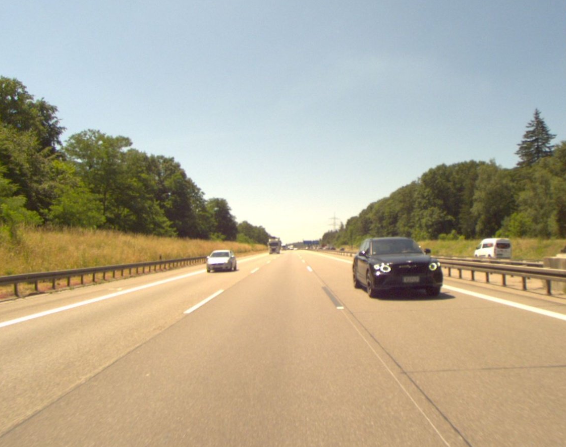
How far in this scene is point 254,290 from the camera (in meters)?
17.3

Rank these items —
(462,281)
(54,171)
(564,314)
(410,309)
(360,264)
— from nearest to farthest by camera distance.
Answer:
(564,314)
(410,309)
(360,264)
(462,281)
(54,171)

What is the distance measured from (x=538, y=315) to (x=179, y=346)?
24.5 ft

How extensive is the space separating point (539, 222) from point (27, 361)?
3328 inches

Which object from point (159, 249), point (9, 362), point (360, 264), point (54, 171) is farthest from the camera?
point (54, 171)

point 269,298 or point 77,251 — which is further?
point 77,251

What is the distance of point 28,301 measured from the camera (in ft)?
53.6

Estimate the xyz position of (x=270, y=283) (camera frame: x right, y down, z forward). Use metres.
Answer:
(-0.59, 2.74, 20.46)

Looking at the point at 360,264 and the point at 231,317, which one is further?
the point at 360,264

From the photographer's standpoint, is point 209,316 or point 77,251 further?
point 77,251

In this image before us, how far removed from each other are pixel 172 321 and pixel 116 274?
17.2 metres

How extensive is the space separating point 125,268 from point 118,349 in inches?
818

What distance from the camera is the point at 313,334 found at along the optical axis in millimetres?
8490

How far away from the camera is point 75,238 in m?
30.7

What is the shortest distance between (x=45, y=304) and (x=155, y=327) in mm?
7575

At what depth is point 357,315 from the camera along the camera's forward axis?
1060cm

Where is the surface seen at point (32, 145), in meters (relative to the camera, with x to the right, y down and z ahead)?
(-27.18, -8.27, 50.95)

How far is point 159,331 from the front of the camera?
9.30m

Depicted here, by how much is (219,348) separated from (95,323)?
187 inches

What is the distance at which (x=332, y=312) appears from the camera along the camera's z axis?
11064 millimetres

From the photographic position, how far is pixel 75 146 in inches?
2357

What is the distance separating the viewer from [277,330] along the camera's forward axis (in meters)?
9.11

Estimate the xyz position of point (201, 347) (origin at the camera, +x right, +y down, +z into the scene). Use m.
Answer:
(-1.39, 2.12, 7.66)
